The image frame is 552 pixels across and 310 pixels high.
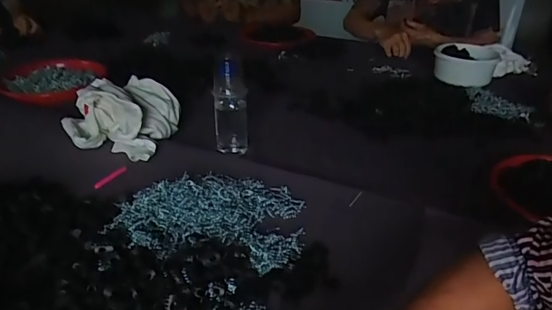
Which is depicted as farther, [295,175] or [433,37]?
[433,37]

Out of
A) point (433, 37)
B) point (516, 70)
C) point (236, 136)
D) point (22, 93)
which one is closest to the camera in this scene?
point (236, 136)

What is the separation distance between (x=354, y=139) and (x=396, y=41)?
1.810ft

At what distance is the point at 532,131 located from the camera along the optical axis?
88.6 cm

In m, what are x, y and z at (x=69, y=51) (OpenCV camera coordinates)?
(-0.690, -0.347, 1.421)

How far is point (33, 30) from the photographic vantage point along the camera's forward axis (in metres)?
1.510

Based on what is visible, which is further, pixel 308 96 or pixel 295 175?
pixel 308 96

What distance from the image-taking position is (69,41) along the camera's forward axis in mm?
1456

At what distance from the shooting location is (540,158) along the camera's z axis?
29.87 inches

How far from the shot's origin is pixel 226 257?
50.7 centimetres

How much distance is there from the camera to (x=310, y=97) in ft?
3.405

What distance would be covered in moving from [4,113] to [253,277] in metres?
0.706

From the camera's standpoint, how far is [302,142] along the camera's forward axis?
892 mm

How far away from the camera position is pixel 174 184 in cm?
63.2

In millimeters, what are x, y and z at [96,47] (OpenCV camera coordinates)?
(-584, -350, 1384)

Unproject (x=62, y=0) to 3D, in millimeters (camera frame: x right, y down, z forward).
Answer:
(-707, -513, 1409)

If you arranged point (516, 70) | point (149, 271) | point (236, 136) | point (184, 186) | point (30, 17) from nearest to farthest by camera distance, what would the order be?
point (149, 271)
point (184, 186)
point (236, 136)
point (516, 70)
point (30, 17)

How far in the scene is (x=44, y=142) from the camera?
0.782 metres

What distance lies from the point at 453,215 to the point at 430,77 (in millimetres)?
615

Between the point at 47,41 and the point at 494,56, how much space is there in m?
1.452

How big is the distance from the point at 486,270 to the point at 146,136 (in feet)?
2.038

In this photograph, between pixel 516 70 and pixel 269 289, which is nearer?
pixel 269 289

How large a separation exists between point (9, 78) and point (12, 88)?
82 millimetres
